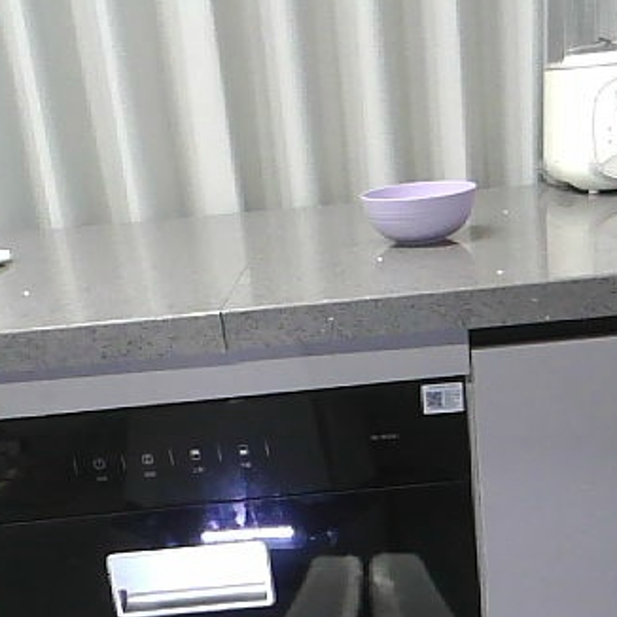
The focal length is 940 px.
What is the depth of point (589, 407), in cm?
93.1
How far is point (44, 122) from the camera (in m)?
1.44
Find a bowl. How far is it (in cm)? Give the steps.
Location: (413, 212)
Endpoints: (370, 219), (470, 206)
Size in the image = √((470 − 370)² + (219 − 206)²) = 101 px
Actual size ≈ 11.9 cm
Depth = focal length × actual size / size in the image = 940 × 11.9 / 101 = 110.8 cm
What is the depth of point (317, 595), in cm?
10.0
